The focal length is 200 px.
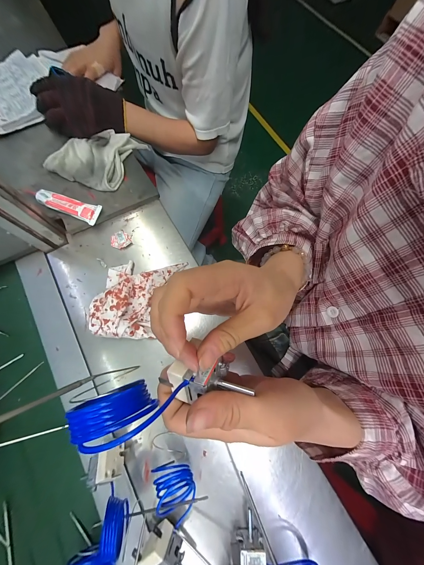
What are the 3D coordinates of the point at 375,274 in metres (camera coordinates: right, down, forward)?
(0.151, -0.007, 0.184)

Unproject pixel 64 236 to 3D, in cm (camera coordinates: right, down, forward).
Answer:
(-25.7, -8.0, 34.6)

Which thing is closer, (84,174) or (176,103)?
(84,174)

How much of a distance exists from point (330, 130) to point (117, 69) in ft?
1.905

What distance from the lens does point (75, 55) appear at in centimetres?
46.2

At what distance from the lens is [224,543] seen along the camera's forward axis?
0.237 meters

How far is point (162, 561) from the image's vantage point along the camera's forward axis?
8.12 inches

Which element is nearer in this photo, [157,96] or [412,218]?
[412,218]

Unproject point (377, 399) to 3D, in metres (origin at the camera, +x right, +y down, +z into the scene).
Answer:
(0.158, 0.112, 0.189)

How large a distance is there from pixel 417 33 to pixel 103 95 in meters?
0.476

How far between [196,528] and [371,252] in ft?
1.209

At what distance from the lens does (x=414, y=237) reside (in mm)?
163

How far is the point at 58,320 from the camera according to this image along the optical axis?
0.317 m

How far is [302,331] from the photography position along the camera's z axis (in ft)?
0.865

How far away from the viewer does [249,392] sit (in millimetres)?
127

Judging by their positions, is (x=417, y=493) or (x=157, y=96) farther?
(x=157, y=96)

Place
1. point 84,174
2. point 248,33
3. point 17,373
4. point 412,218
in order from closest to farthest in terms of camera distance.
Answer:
point 412,218
point 17,373
point 84,174
point 248,33

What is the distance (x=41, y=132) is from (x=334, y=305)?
0.622 metres

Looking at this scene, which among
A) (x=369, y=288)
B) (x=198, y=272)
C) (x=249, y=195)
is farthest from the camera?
(x=249, y=195)

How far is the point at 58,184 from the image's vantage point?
376mm

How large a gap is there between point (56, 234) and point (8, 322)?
15.6 cm

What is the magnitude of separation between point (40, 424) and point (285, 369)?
1.310 feet

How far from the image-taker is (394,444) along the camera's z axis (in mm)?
167
